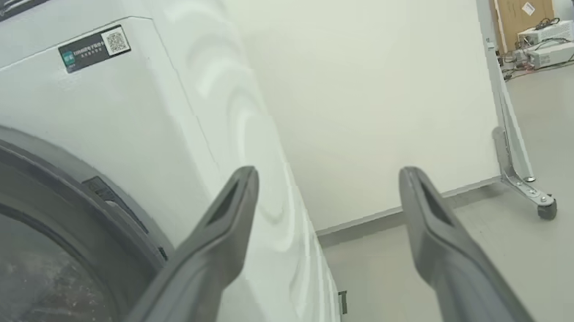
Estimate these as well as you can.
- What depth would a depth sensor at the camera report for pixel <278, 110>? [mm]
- 1008 millimeters
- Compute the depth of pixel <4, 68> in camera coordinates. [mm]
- 311 millimeters
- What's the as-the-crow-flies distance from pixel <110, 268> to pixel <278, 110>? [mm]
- 718 millimeters
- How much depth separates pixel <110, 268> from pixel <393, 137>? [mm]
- 660 millimeters
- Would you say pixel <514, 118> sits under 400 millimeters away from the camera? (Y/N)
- N
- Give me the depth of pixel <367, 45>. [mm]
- 941 millimeters
